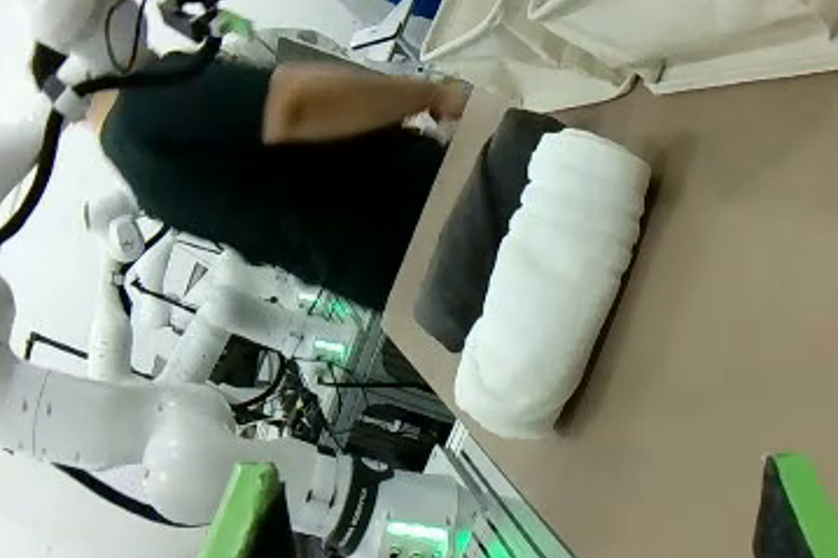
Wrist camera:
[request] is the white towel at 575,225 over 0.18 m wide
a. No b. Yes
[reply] a
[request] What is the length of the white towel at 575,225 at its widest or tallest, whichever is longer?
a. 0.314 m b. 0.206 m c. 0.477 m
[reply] b
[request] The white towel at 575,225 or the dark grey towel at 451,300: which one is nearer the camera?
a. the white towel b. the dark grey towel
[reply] a
